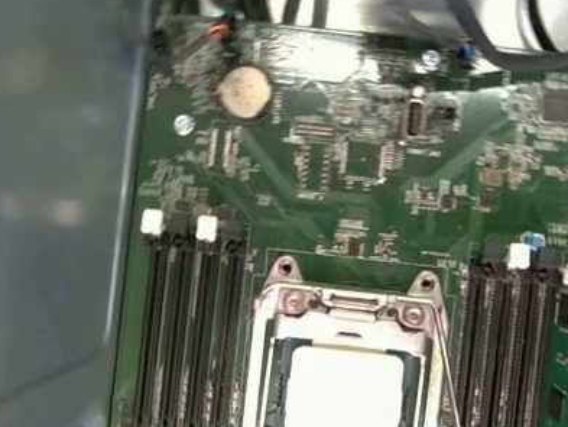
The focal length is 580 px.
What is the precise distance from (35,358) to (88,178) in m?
0.06

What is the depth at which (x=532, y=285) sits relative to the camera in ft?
0.70

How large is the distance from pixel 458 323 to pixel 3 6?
0.18 metres

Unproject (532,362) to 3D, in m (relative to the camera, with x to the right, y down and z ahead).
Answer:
(0.096, 0.057, 0.213)

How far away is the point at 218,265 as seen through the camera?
0.23 meters

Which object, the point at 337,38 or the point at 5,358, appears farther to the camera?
the point at 337,38

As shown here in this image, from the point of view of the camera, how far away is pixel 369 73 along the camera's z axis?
22.9 centimetres

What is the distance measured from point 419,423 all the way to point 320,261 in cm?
7.4

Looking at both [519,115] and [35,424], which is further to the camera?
[519,115]

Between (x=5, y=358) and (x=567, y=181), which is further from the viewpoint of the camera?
(x=567, y=181)

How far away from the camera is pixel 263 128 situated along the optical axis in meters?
0.23

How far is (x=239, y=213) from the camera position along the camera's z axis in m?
0.23

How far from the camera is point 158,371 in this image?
0.742 feet

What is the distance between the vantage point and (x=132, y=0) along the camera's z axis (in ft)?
0.70

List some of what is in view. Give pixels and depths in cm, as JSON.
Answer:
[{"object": "motherboard", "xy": [344, 159], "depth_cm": 22.7}, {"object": "cpu cover", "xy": [350, 304], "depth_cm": 21.8}, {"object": "locking lever", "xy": [453, 401], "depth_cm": 21.6}]

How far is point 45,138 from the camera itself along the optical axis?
162 mm

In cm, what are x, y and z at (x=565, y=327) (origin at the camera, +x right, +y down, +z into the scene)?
(10.2, 4.1, 20.1)

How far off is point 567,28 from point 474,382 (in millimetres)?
151
